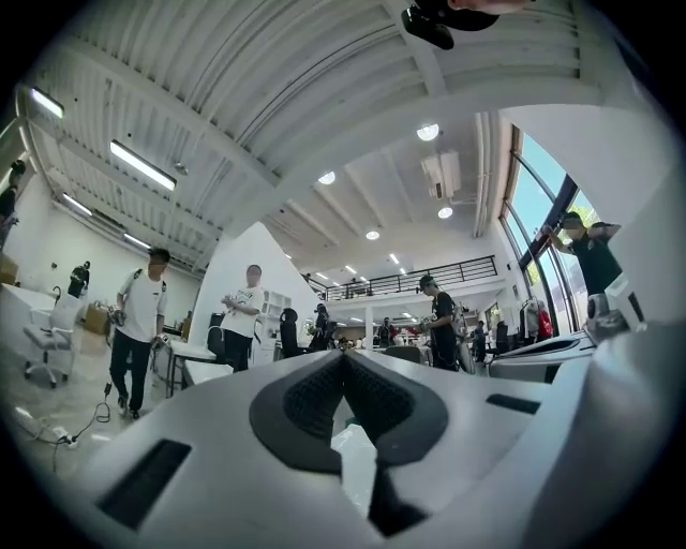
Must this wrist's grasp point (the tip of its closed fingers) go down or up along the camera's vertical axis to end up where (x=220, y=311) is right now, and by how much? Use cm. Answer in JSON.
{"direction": "down", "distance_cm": 59.9}

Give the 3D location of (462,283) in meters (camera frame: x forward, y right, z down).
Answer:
(5.112, 4.433, 0.420)

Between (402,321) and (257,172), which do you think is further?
(402,321)

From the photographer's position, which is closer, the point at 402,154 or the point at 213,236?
the point at 213,236

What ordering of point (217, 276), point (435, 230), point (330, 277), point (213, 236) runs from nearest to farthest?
1. point (217, 276)
2. point (213, 236)
3. point (435, 230)
4. point (330, 277)

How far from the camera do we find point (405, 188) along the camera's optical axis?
17.481 feet

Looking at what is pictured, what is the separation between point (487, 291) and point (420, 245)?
3235 mm

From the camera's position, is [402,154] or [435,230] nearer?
[402,154]

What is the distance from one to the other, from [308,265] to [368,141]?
333.37 inches

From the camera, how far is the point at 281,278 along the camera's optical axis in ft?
13.57

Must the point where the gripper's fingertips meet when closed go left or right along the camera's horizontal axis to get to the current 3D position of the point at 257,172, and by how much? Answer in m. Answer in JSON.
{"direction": "left", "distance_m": 0.948}

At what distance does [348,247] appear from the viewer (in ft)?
27.68

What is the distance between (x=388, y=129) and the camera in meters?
1.08

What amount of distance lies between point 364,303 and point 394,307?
4.280 feet

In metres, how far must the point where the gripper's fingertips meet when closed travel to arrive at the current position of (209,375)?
1.34

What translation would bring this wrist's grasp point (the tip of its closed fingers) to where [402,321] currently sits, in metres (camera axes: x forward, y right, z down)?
(7.378, 2.996, 2.358)

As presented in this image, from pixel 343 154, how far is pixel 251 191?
56.47 inches

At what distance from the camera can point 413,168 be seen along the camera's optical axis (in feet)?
14.93

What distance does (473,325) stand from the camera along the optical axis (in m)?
5.78

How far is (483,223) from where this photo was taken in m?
4.72

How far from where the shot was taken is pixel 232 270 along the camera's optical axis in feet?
8.65

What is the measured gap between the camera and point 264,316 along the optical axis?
338.6cm

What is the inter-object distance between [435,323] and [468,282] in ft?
16.32

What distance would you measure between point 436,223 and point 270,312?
285.89 inches

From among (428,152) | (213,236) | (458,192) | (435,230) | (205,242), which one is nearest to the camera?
(213,236)

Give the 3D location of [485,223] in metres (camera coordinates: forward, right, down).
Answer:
(4.807, 5.442, -1.845)

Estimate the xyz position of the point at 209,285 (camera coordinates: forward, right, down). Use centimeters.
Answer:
(220.3, -214.0, 22.2)
